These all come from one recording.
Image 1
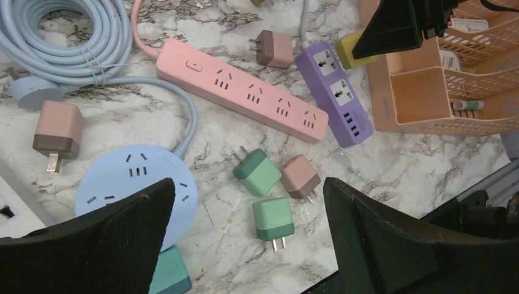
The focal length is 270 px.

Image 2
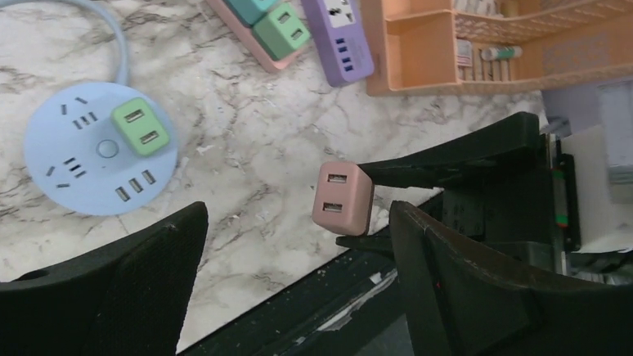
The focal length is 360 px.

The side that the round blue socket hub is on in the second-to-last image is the left.
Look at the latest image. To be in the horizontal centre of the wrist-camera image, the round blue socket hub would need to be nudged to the right.
